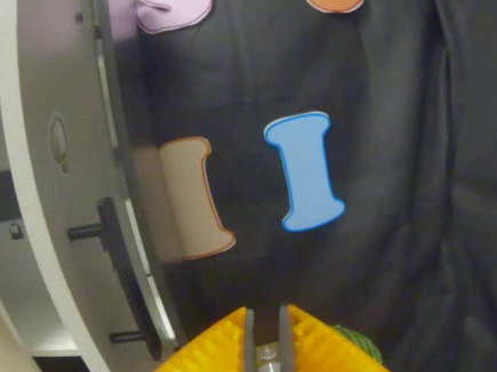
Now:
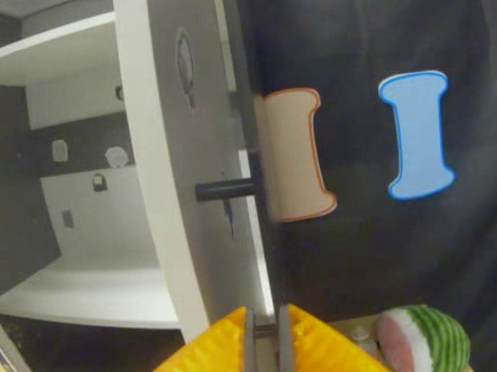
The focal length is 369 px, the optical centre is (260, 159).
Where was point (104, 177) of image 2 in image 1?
[19, 226]
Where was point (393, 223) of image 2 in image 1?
[291, 253]
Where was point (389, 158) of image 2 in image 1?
[279, 194]
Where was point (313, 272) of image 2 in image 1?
[221, 302]
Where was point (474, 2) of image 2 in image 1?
[356, 41]
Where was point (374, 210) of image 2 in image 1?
[271, 243]
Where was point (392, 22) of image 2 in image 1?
[275, 68]
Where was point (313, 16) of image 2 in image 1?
[202, 68]
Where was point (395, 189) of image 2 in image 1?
[289, 223]
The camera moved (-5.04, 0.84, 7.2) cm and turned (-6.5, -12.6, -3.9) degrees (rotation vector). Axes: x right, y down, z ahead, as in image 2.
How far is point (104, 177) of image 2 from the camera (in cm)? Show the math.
In image 1: (19, 226)
Lens distortion: too large to triangulate
Estimated depth ≈ 74.9 cm
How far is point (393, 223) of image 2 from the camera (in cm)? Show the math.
In image 1: (291, 253)
Lens distortion: too large to triangulate
Estimated depth ≈ 80.6 cm
